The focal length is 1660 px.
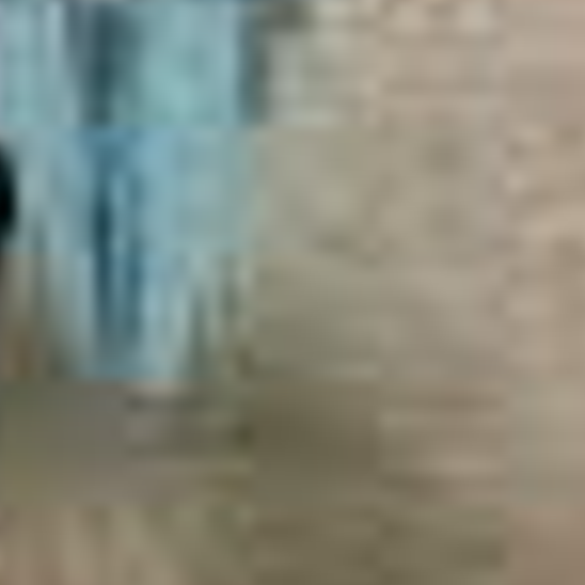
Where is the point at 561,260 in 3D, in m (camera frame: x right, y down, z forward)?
(0.051, -0.006, 0.324)

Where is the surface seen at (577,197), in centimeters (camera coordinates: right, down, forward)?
(5.6, -1.9, 33.2)

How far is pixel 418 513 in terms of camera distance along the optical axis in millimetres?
295

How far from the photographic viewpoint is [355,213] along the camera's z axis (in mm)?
339

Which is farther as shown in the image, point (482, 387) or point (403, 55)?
point (403, 55)

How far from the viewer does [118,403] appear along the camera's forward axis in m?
0.317

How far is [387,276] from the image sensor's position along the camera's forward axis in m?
0.328

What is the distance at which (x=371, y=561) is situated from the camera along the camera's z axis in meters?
0.290

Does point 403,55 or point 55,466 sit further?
point 403,55

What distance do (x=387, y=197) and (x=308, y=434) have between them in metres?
0.058

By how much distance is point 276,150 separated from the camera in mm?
352

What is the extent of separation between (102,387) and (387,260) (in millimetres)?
61

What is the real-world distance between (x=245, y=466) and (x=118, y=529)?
0.026 m

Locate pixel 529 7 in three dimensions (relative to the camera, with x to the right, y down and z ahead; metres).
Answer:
(0.051, -0.062, 0.367)

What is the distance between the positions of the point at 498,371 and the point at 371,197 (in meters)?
0.050

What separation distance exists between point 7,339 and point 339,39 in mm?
103

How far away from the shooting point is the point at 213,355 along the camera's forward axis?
12.62 inches

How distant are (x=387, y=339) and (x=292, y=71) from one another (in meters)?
0.076

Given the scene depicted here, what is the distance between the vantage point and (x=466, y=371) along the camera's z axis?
31.2 cm

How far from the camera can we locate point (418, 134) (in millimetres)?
350
